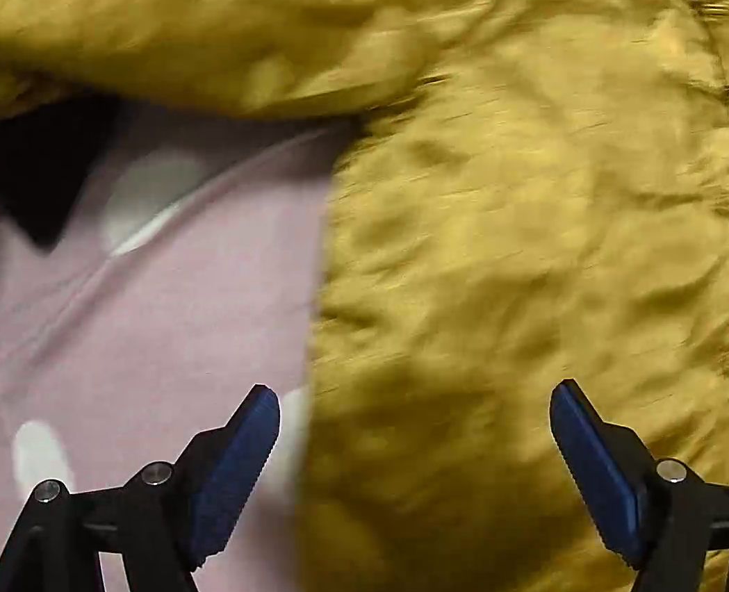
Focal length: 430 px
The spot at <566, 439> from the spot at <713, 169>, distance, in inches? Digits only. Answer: 8.0
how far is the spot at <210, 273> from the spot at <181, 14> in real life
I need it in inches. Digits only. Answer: 6.2
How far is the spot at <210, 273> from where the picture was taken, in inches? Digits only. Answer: 10.3
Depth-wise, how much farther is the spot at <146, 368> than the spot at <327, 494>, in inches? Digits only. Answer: 3.0
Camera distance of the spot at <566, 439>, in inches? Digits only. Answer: 3.9
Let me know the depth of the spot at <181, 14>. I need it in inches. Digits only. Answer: 6.5
